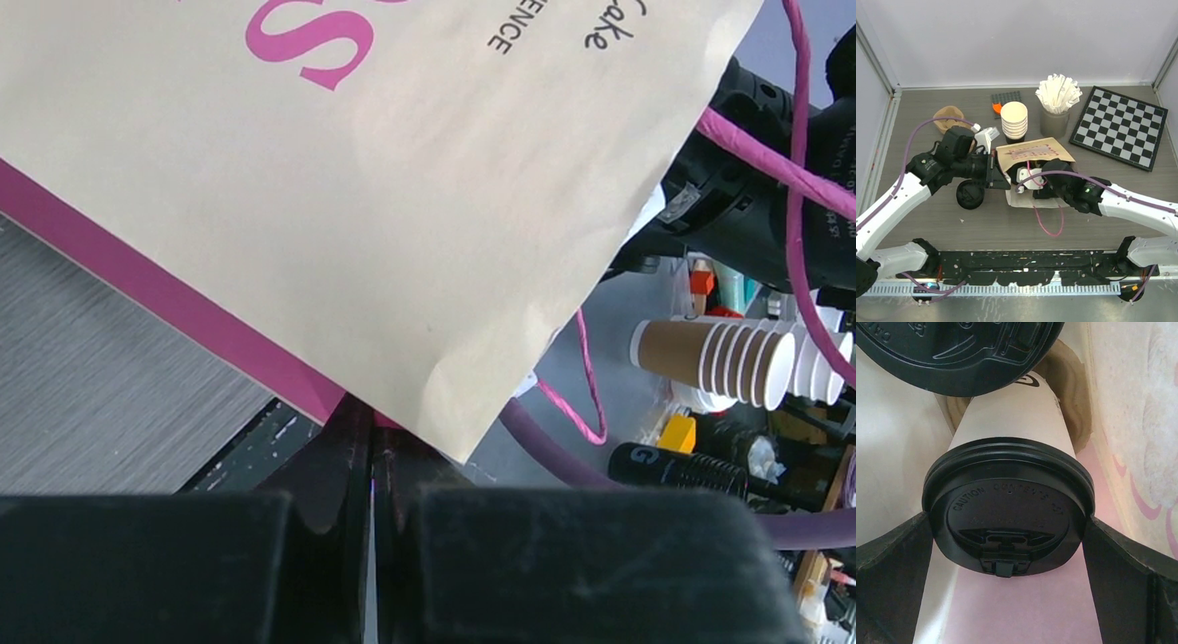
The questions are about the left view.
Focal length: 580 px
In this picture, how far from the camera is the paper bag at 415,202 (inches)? approximately 3.7 inches
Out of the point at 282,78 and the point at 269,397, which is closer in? the point at 282,78
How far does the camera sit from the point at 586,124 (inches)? approximately 3.8 inches
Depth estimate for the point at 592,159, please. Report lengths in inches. approximately 3.8 inches
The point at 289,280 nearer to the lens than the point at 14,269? yes
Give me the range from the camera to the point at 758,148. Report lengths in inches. approximately 6.5 inches
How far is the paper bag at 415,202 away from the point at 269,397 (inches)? approximately 12.1 inches
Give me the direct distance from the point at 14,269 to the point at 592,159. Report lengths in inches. approximately 10.7 inches
